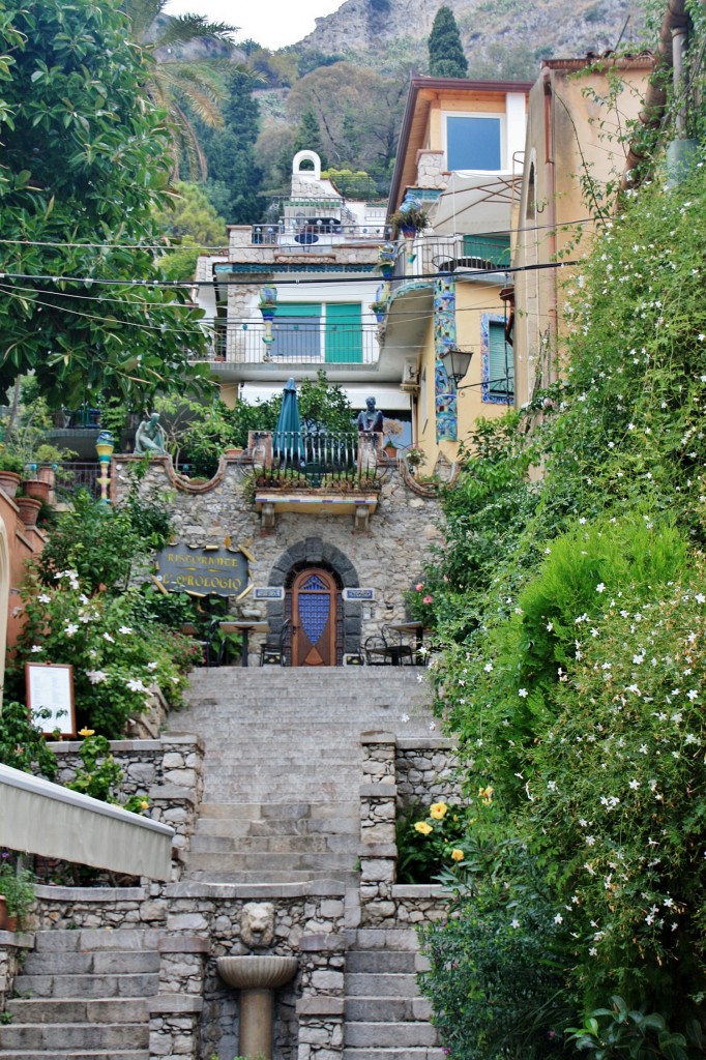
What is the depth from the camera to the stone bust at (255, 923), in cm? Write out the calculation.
Edge pixels: (257, 902), (257, 949)
Actual size across the line of sight ≈ 36.2 cm
Size in the image = 949 - 902 = 47 px
Focal length ≈ 1350 px
Distance from the camera = focal length · actual size / size in the image = 1350 · 36.2 / 47 = 1039.8 cm
